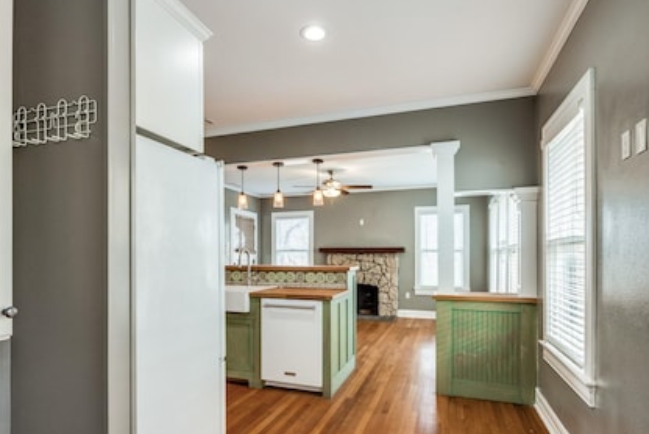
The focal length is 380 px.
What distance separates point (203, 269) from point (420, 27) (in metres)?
1.92

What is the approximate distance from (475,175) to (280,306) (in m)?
2.06

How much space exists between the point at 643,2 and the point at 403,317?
21.5 feet

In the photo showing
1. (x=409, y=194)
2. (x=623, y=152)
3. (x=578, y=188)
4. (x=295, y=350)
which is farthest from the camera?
(x=409, y=194)

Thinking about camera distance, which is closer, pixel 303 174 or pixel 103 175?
pixel 103 175

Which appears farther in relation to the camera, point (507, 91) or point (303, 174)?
point (303, 174)

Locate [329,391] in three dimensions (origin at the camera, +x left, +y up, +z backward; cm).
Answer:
(-4, -150, -313)

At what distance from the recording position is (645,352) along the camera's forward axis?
1.43 metres

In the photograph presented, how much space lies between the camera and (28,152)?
1.32m

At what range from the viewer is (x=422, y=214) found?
760 centimetres

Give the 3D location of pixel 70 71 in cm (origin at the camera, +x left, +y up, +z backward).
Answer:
(85, 48, -130)

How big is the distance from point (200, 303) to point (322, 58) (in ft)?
6.28

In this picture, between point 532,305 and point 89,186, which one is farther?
point 532,305

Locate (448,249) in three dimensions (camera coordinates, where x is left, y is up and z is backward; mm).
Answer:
(-1084, -300, -3384)

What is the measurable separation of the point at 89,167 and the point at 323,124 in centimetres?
285

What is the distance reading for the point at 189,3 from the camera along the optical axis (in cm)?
220

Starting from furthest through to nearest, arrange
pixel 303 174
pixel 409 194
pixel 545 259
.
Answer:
pixel 409 194
pixel 303 174
pixel 545 259

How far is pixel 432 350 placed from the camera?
15.9ft

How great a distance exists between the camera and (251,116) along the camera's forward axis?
391cm

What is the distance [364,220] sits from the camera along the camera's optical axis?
312 inches

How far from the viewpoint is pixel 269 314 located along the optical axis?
3363 mm

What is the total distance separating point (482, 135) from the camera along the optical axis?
11.2ft

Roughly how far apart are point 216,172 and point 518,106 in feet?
8.81
